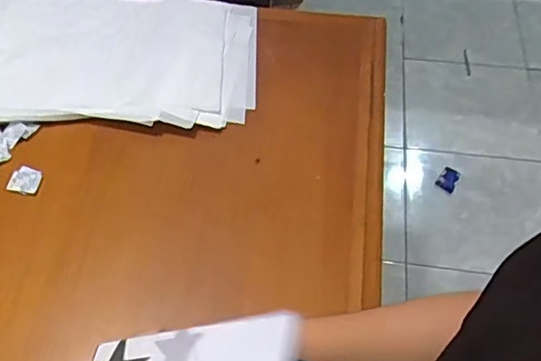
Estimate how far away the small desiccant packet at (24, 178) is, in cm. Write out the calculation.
Endpoints: (10, 176), (39, 186)
Real span ≈ 3.9 cm
Span in pixels = √((39 − 10)² + (186 − 176)²) = 31 px
Focal length ≈ 570 px
Depth = focal length × real span ÷ span in pixels = 570 × 3.9 ÷ 31 = 71.7 cm
